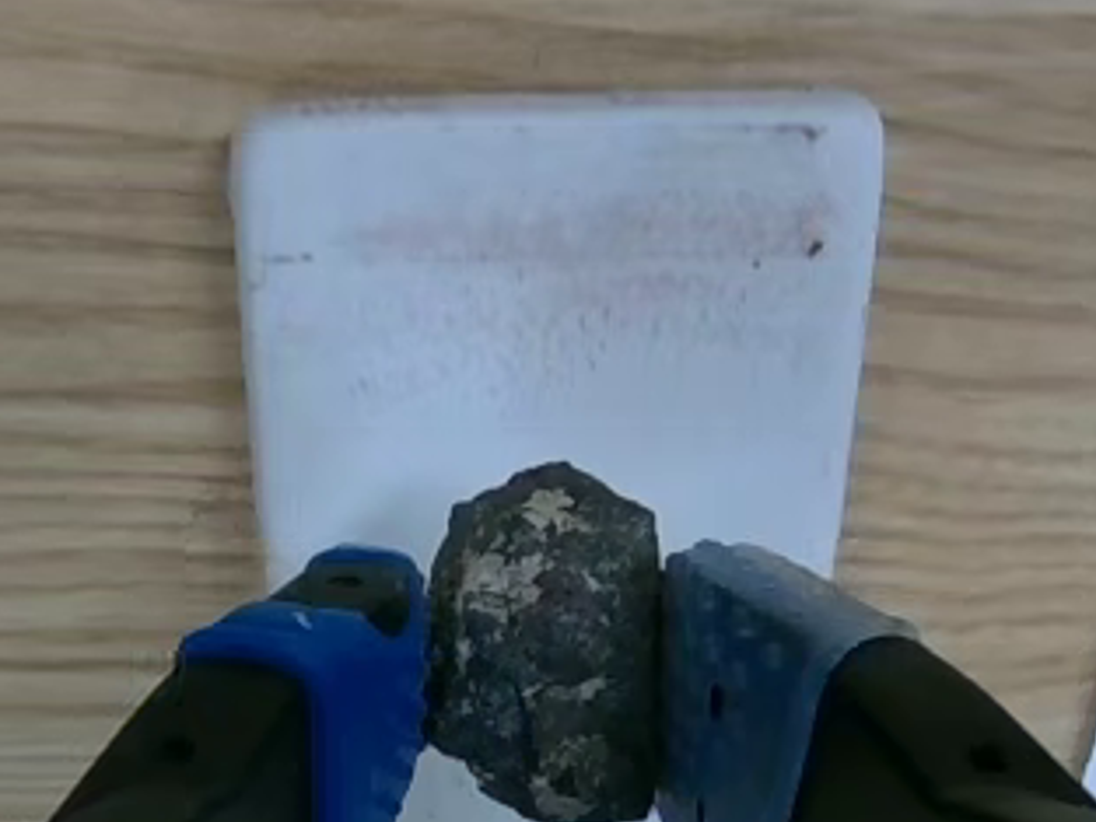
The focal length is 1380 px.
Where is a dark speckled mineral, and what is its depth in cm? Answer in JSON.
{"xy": [544, 575], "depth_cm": 12.7}
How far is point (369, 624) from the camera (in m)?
0.12
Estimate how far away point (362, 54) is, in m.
0.13
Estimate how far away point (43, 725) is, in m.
0.16
